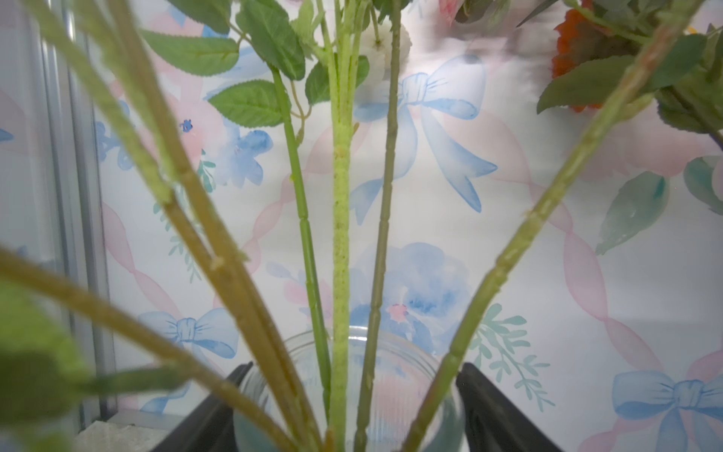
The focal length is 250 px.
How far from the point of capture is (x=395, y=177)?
28.1 centimetres

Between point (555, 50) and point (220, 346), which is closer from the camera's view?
point (555, 50)

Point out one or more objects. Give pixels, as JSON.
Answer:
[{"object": "green stems", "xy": [339, 234]}, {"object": "clear ribbed glass jar", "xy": [394, 390]}]

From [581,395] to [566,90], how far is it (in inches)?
11.67

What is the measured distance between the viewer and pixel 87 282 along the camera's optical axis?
0.315 meters

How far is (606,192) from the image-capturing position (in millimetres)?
258

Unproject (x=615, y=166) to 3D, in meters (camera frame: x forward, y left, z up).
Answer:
(0.255, -0.264, 0.062)

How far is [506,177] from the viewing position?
0.881ft

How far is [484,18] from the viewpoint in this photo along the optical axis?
248 millimetres

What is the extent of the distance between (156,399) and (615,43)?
0.594 meters

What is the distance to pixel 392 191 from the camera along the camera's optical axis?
0.283 metres

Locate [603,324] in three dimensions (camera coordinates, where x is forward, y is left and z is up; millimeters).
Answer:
(268, -264, -91)

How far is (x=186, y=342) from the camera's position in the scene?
0.325 metres

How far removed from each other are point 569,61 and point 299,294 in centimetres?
35.3

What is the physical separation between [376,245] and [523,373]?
0.210 meters

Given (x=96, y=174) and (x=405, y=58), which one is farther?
(x=96, y=174)

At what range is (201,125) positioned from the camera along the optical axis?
11.84 inches
